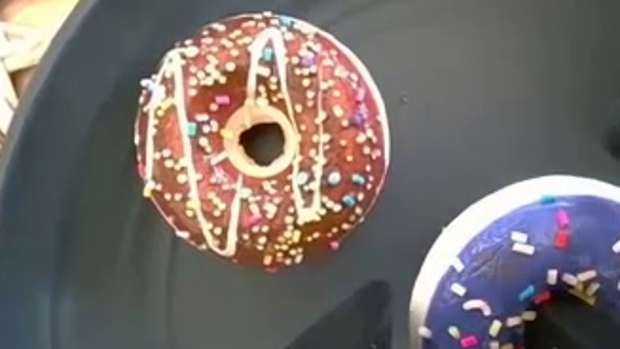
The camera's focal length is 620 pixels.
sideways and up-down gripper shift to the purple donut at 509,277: 0.8 cm right, 1.3 cm up
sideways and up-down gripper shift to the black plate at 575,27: 3.0 cm right, 4.6 cm up
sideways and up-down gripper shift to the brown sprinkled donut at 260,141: 3.6 cm left, 2.6 cm up
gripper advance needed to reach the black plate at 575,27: 4.2 cm
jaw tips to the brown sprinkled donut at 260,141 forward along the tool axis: 2.1 cm
